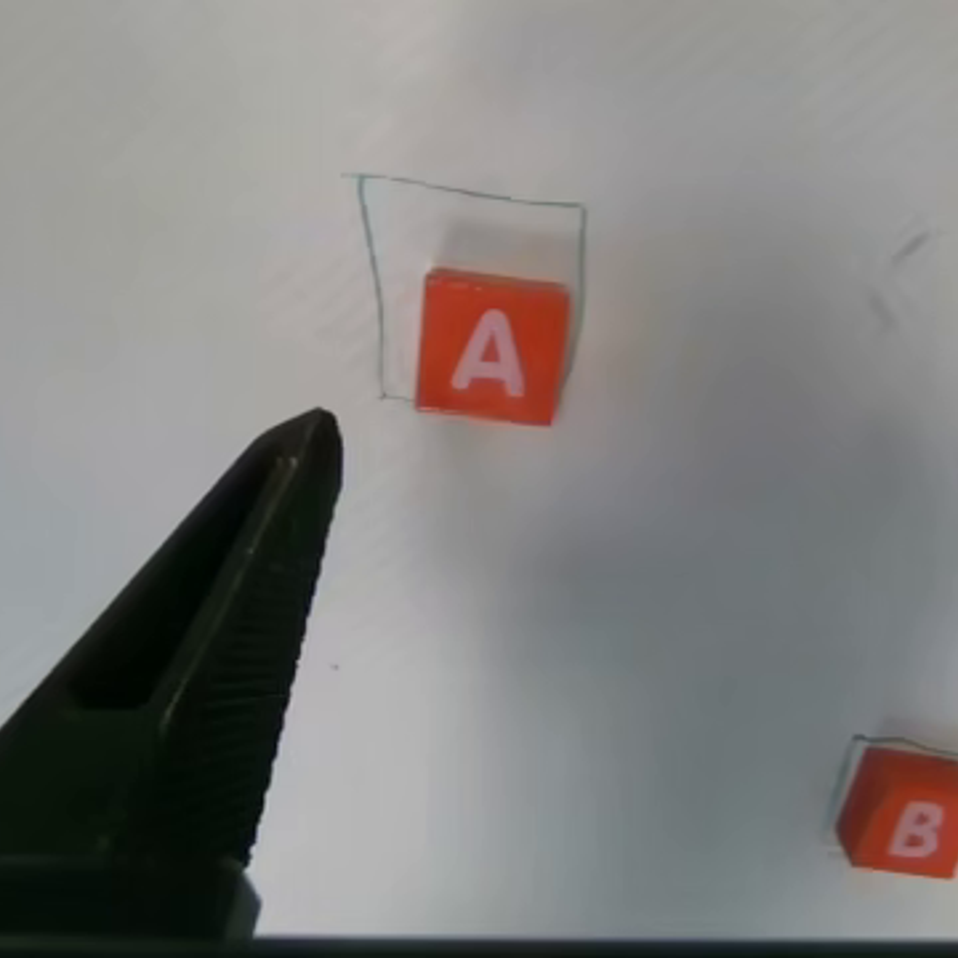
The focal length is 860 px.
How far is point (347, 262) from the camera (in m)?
0.188
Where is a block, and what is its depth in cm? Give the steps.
Pixel: (498, 320)
Endpoints: (421, 338), (566, 356)
Span in pixels = √((566 − 421)² + (356 − 338)²) = 146 px
True span ≈ 3.1 cm
Depth = focal length × true span ÷ span in pixels = 860 × 3.1 ÷ 146 = 18.3 cm
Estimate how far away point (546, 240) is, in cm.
18.9
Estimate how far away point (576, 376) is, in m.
0.199
